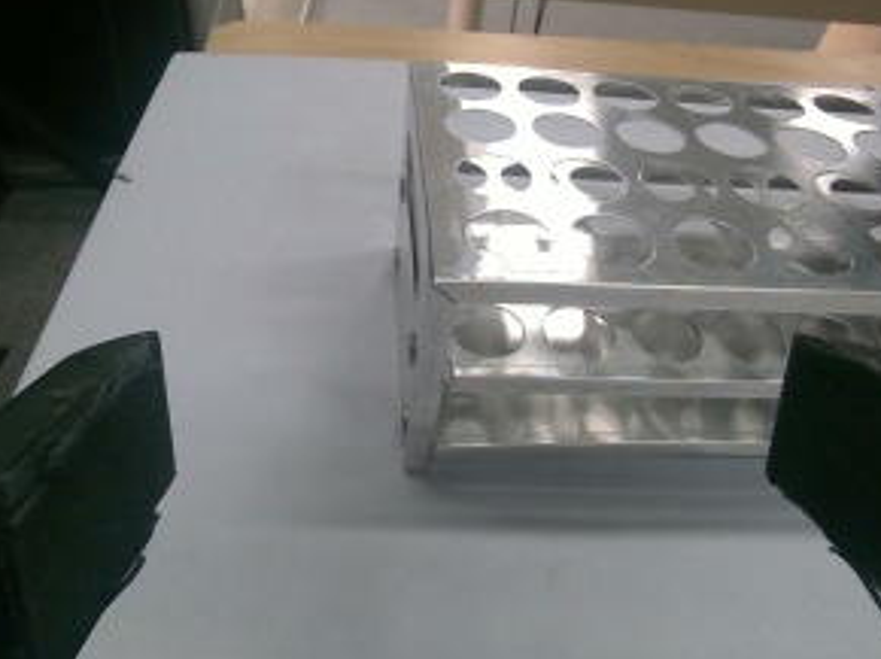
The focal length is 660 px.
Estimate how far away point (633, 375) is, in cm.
16.0
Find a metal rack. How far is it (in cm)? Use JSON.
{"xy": [654, 223], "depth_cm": 15.1}
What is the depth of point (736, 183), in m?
0.165
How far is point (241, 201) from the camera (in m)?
0.271
